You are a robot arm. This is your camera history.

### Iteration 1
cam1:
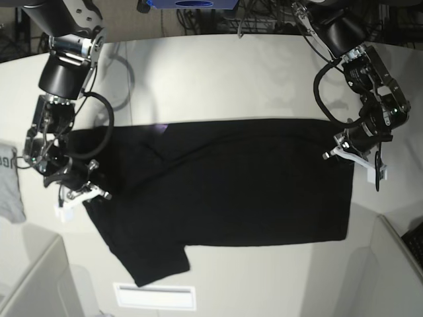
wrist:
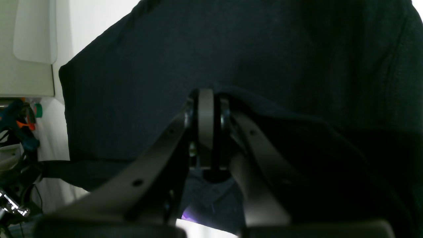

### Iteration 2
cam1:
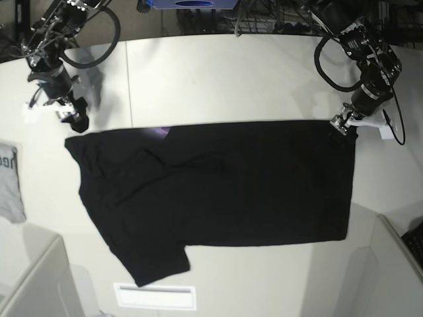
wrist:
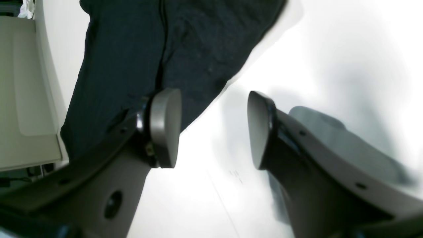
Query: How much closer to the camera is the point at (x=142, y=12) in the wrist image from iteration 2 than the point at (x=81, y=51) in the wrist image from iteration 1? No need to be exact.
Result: 15 centimeters.
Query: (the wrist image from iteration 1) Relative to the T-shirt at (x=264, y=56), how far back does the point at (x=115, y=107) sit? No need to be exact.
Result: 17 centimeters.
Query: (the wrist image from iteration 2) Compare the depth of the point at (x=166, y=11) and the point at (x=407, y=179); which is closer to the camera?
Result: The point at (x=407, y=179).
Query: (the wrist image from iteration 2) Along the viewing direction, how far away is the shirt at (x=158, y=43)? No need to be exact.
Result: 25 centimeters.
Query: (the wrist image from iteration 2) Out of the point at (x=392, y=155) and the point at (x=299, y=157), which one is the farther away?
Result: The point at (x=392, y=155).
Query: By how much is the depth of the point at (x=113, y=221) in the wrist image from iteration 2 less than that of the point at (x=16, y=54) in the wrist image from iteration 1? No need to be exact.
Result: 41 centimeters.
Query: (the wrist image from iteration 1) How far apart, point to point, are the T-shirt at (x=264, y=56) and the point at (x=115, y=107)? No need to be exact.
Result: 29 centimeters.
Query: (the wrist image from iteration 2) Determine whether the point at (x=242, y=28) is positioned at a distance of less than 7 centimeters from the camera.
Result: No.
